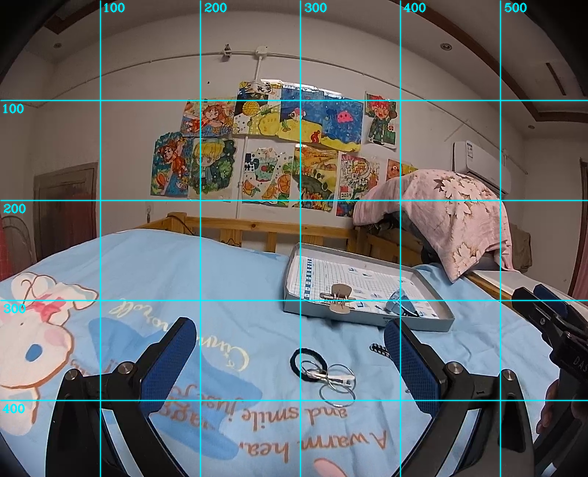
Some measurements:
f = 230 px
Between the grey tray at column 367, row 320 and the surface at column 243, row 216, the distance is one hundred one centimetres.
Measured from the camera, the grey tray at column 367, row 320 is thirty-six centimetres away.
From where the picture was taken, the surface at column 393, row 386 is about twenty-three centimetres away.
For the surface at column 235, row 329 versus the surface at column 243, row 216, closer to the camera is the surface at column 235, row 329.
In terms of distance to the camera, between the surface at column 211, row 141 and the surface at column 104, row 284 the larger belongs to the surface at column 211, row 141.
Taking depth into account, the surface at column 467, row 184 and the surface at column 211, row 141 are one hundred twenty-four centimetres apart.
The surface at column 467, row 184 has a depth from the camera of sixty centimetres.
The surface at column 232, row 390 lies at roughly twenty-one centimetres from the camera.
